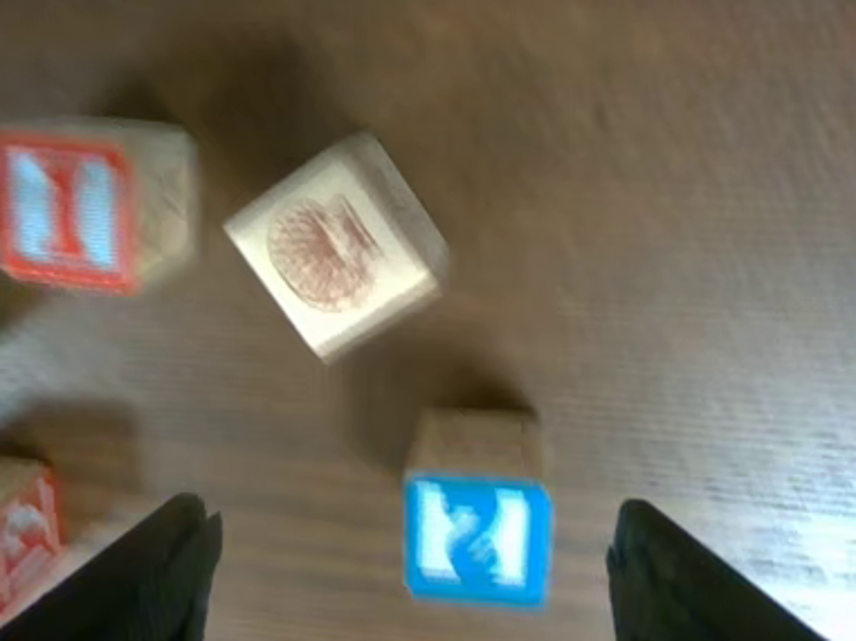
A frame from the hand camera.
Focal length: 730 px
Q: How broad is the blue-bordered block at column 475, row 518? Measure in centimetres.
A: 3.0
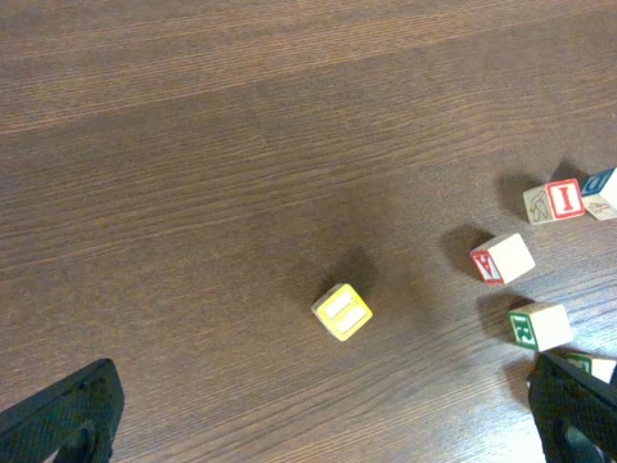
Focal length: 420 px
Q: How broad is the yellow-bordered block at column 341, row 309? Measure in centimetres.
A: 3.1
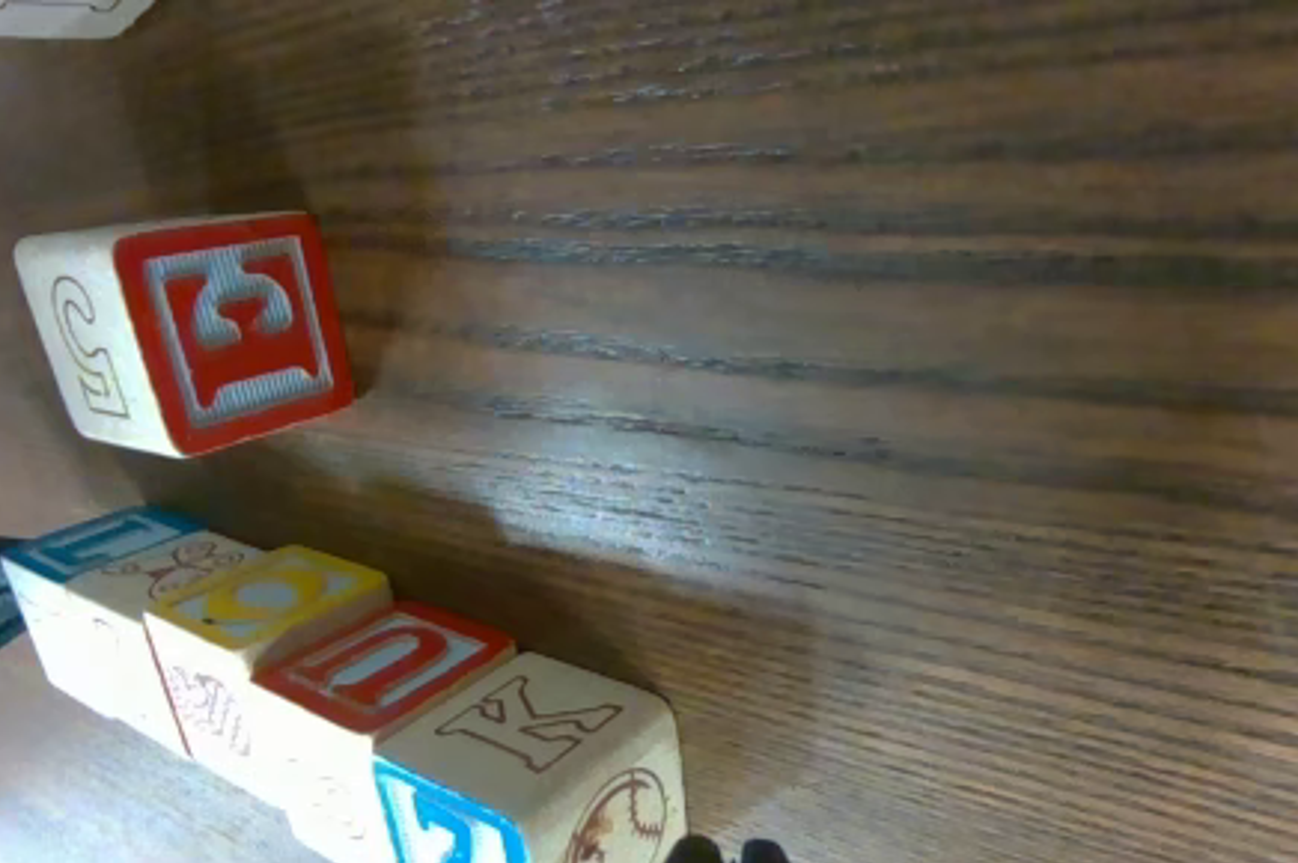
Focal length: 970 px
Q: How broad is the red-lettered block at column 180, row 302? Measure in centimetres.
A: 4.0
